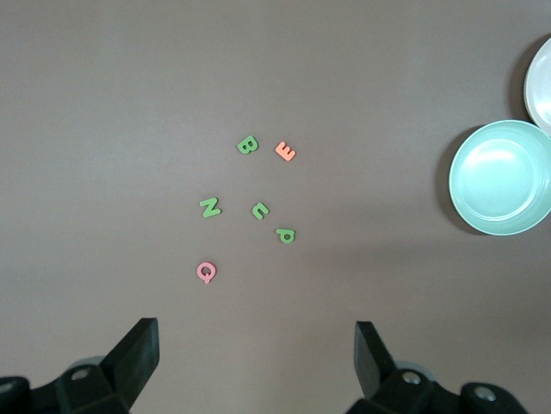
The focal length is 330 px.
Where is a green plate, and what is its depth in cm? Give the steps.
Location: (500, 172)
Edges: (500, 122), (500, 235)
Span in pixels = 235 - 122 = 113 px
True span ~ 19.5 cm
Depth = focal length * true span / span in pixels = 330 * 19.5 / 113 = 56.9 cm
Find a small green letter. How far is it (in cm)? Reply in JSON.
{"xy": [247, 146], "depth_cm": 58.2}
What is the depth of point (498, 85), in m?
0.580
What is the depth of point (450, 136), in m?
0.588
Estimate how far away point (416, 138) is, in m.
0.588
